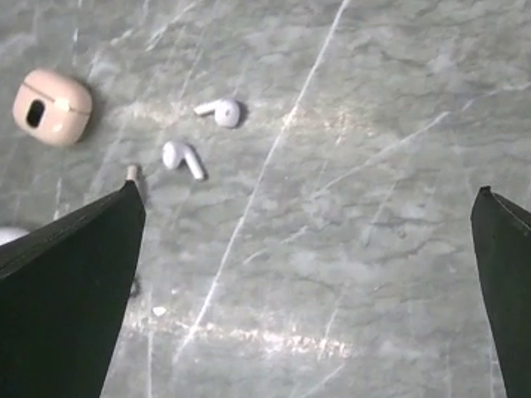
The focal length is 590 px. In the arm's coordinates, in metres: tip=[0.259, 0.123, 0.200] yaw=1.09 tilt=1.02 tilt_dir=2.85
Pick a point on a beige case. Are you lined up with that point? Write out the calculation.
Beige case: at (51, 106)
Going straight down, the gripper lands at: (415, 202)
Error right in the picture: about -0.228 m
Error up in the picture: about 0.059 m
Picture right, in the arm's axes = (cos(yaw), sin(yaw)) = (cos(1.09), sin(1.09)) = (0.462, 0.887)
Picture up, in the arm's axes = (-sin(yaw), cos(yaw)) = (-0.887, 0.462)
Move = error right * picture right + error up * picture up = -0.228 * (0.462, 0.887) + 0.059 * (-0.887, 0.462) = (-0.158, -0.175) m
Goal = tip + move = (0.259, 0.123) + (-0.158, -0.175) = (0.101, -0.052) m
Distance to move = sqrt((-0.158)^2 + (-0.175)^2) = 0.236 m
Lined up (within 0.02 m)? 0.236 >= 0.02, so no
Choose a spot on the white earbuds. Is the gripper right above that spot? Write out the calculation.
White earbuds: at (221, 112)
Going straight down, the gripper lands at: (415, 202)
Error right in the picture: about -0.115 m
Error up in the picture: about 0.053 m
Picture right, in the arm's axes = (cos(yaw), sin(yaw)) = (cos(1.09), sin(1.09)) = (0.462, 0.887)
Picture up, in the arm's axes = (-sin(yaw), cos(yaw)) = (-0.887, 0.462)
Move = error right * picture right + error up * picture up = -0.115 * (0.462, 0.887) + 0.053 * (-0.887, 0.462) = (-0.100, -0.078) m
Goal = tip + move = (0.259, 0.123) + (-0.100, -0.078) = (0.159, 0.045) m
Distance to move = sqrt((-0.100)^2 + (-0.078)^2) = 0.127 m
Lined up (within 0.02 m)? 0.127 >= 0.02, so no
